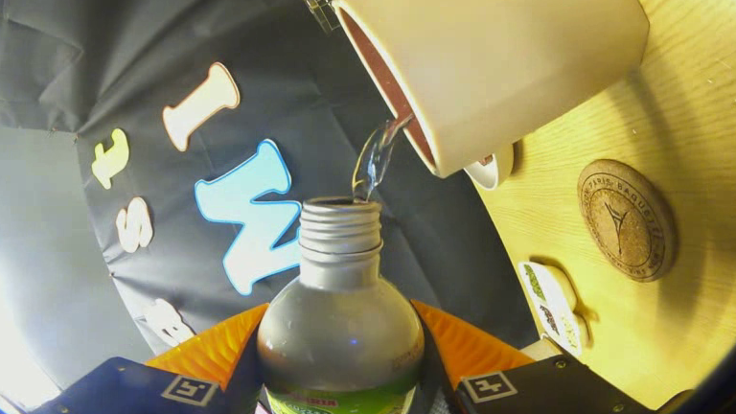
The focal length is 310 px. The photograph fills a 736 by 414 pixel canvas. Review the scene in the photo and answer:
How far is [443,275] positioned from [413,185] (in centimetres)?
22.7

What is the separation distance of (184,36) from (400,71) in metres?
1.11

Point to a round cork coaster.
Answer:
(627,219)

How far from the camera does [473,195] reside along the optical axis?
613 mm

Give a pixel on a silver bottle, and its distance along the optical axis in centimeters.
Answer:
[340,331], 9.6 centimeters

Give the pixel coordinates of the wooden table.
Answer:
(716, 101)

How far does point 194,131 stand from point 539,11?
3.067ft

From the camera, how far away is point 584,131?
15.8 centimetres

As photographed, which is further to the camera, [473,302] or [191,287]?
[191,287]

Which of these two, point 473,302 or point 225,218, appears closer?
point 473,302

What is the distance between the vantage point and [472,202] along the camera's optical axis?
2.016ft

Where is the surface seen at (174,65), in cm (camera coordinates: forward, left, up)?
(80.9, 64.7, 53.6)

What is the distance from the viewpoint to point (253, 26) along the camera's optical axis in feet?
2.38

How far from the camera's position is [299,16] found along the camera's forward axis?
27.08 inches

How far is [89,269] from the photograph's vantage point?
990 millimetres

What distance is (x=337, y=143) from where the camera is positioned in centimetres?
67.8

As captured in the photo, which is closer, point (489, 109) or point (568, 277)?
point (489, 109)

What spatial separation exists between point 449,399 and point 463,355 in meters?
0.03

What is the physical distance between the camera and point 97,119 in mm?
946

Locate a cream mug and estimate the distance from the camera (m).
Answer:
(495, 53), 0.065 m

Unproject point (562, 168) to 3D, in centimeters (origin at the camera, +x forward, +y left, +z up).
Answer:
(20.9, -15.1, 3.0)
